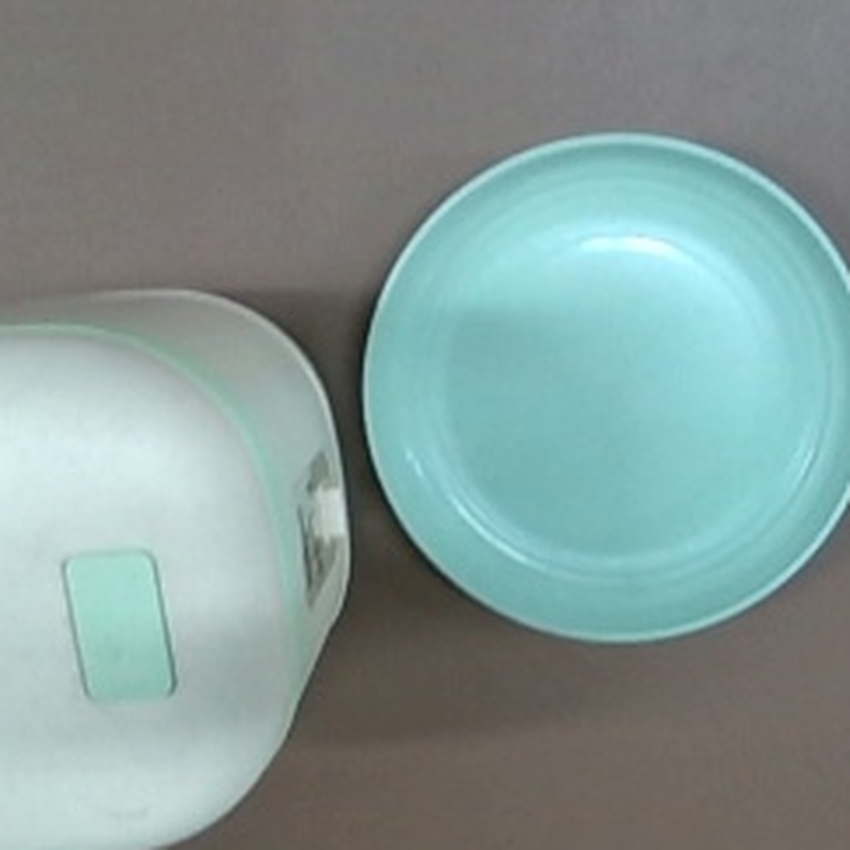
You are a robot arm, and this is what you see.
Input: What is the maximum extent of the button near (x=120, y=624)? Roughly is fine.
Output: Approx. 45 mm
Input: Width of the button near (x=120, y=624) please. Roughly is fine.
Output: Approx. 25 mm
